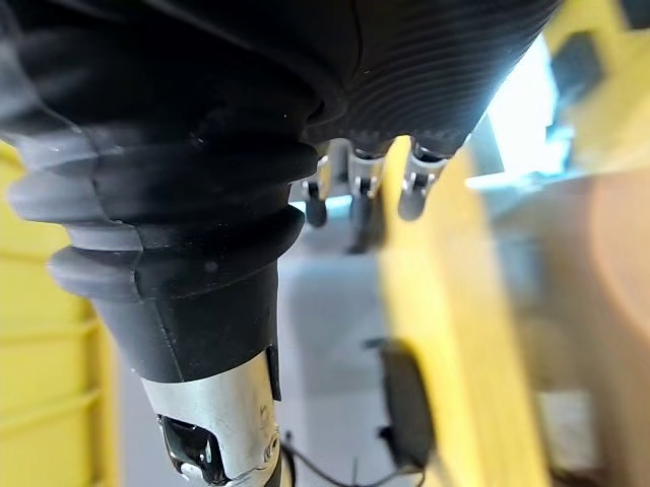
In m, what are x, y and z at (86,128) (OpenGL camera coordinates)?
(-0.035, 0.020, -0.047)

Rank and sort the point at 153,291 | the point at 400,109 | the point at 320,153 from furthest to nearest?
1. the point at 320,153
2. the point at 400,109
3. the point at 153,291

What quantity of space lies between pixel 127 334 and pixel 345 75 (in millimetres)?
81

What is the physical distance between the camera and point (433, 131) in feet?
0.352

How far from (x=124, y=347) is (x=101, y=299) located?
0.021 meters

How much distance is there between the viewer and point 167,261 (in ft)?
0.200

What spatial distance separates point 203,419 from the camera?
0.286 ft

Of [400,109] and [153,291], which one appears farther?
[400,109]

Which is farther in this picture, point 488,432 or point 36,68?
point 488,432

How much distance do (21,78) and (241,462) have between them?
0.339 ft

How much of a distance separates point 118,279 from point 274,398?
2.65 inches

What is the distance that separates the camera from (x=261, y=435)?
0.098 meters

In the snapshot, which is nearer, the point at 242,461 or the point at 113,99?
the point at 113,99

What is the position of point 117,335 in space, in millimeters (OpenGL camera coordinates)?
(-51, -20, -78)

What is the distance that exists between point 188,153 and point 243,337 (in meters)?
0.051

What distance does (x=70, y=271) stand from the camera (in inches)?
2.48

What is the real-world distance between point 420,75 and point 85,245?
8.8 cm

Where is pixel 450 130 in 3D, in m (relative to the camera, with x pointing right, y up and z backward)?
(0.046, 0.043, -0.105)

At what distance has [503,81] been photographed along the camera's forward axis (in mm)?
85

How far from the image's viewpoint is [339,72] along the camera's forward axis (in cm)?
6.8

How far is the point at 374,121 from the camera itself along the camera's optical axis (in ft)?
0.329

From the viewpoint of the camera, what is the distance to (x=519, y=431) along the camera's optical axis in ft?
0.666

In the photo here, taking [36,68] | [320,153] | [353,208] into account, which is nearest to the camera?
[36,68]
